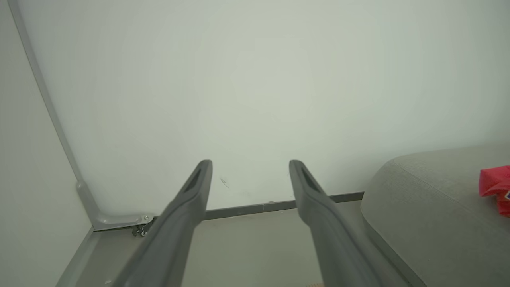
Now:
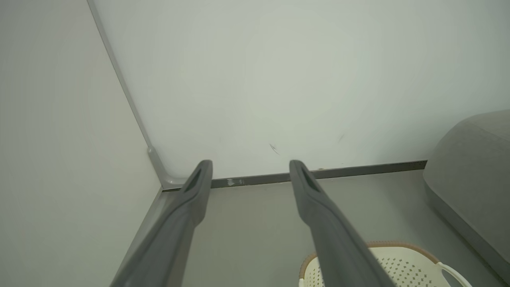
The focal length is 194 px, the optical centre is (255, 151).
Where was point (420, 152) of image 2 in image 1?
[356, 185]
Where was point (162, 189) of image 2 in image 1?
[93, 230]
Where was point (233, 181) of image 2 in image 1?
hidden
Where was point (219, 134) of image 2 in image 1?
[164, 168]
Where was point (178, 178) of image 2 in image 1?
[114, 216]
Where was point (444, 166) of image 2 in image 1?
[375, 202]
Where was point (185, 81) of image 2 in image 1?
[128, 111]
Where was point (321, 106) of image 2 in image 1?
[269, 143]
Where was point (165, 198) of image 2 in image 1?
[97, 239]
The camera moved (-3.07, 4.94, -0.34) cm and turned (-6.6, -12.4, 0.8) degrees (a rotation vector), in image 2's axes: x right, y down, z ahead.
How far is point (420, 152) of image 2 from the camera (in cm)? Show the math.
In image 1: (356, 185)
Lens distortion: small
Without the rotation = (356, 185) rotated by (6.6, 12.4, -0.8) degrees = (416, 164)
Shift in y = 164 − 152 = 12 px
Pixels from centre = 164 − 151 = 13 px
Depth = (focal length × move down − pixels from centre × move ahead) / shift = (194 × 4.94 − 13 × (-0.34)) / 12 = (958.36 − (-4.42)) / 12 = 962.78 / 12 = 80.2 cm
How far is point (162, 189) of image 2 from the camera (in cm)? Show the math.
In image 1: (93, 230)
Lens distortion: too large to triangulate
Estimated depth ≈ 86.1 cm
